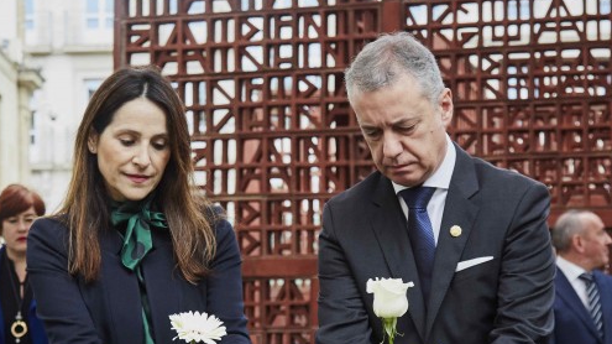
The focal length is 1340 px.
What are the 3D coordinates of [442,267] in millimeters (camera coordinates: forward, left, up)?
(3614, -366, -258)

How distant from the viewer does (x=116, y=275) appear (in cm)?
370

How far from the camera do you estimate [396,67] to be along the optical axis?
351 cm

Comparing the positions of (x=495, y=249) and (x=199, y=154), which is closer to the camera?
(x=495, y=249)

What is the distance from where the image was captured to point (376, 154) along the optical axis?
361 cm

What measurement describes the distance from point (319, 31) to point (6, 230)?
3.25 m

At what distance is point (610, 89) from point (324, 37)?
190 cm

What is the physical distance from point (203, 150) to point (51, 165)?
98.4 ft

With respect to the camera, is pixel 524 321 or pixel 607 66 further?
pixel 607 66

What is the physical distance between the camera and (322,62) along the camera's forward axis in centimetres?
896

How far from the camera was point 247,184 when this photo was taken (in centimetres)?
893

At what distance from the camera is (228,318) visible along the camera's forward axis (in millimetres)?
3778

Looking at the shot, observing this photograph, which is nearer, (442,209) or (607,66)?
(442,209)

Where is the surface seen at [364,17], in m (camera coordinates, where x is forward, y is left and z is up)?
(9.02, -0.39, 1.03)

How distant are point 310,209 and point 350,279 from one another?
518 cm

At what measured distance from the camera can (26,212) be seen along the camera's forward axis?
6.43 meters

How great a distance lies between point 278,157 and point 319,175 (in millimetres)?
321

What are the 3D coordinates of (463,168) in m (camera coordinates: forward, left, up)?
(3.77, -0.44, 0.01)

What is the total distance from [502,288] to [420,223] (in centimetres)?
29

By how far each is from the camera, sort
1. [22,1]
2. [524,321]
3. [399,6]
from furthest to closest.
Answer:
[22,1], [399,6], [524,321]

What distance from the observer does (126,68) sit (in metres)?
3.82

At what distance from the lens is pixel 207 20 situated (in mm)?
9098

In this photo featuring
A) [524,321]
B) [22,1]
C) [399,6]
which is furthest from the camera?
[22,1]
